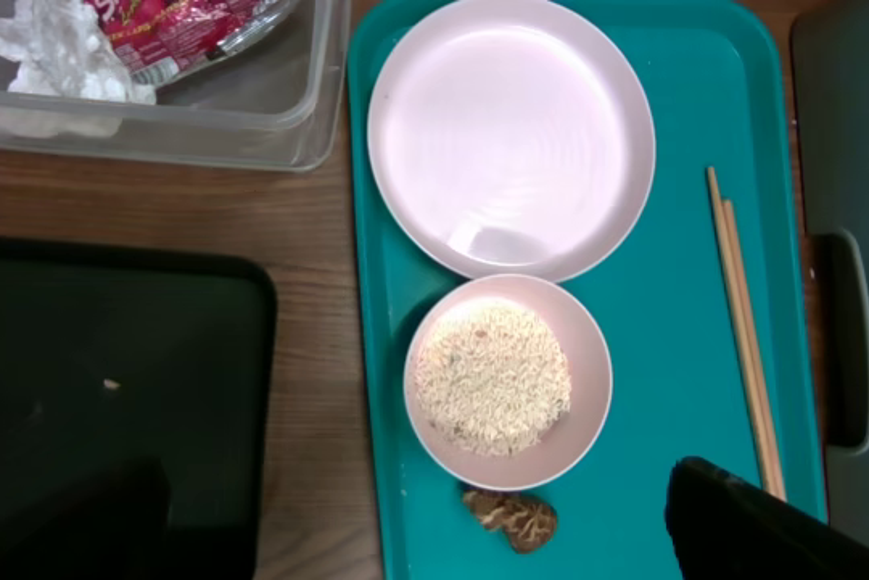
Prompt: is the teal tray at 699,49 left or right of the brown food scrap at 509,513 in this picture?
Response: Right

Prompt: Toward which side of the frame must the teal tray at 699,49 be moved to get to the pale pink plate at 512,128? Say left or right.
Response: Left

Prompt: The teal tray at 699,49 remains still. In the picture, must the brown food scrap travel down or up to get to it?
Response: Up

